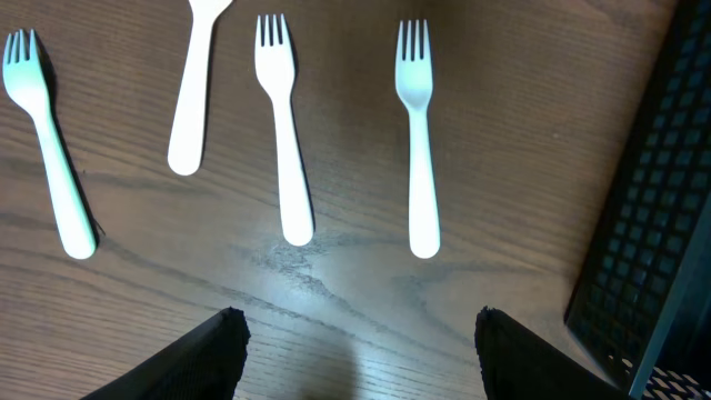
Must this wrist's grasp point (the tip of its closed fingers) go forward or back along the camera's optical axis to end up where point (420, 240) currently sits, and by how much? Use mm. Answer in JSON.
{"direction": "forward", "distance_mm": 168}

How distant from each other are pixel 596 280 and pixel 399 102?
0.186m

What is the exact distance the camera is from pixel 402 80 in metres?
0.243

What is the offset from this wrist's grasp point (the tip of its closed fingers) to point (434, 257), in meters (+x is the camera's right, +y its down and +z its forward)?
(0.057, 0.008, 0.172)

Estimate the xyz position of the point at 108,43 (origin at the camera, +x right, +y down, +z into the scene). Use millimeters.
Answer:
(-170, -107, 243)

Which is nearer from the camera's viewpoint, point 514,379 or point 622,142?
point 514,379

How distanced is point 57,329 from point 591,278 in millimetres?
399

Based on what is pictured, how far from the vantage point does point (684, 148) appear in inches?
8.03

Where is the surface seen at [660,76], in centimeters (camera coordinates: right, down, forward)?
(20.3, -8.4, 24.0)

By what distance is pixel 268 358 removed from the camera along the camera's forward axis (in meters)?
0.277

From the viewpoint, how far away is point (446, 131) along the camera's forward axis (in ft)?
0.835

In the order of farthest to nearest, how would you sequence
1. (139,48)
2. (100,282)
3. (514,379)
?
(100,282), (139,48), (514,379)

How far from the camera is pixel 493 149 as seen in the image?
0.257 m

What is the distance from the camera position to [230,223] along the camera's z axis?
0.858ft

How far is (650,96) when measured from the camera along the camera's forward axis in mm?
243

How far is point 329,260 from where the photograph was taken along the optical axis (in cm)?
26.7

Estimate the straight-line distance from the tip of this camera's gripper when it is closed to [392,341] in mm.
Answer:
198

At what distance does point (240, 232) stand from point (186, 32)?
142mm

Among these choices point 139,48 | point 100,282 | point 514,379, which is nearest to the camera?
point 514,379

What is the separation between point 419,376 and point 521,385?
23.2cm

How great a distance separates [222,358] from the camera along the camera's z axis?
0.083m

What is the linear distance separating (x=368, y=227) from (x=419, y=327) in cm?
8.7

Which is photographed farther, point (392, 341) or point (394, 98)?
point (392, 341)

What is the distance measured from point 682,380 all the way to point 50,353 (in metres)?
0.468

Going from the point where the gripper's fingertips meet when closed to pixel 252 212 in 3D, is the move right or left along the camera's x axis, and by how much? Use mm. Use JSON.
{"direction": "left", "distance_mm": 75}

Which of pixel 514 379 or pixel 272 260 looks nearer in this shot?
pixel 514 379

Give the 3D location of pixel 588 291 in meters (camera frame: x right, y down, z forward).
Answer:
(0.165, 0.065, 0.257)
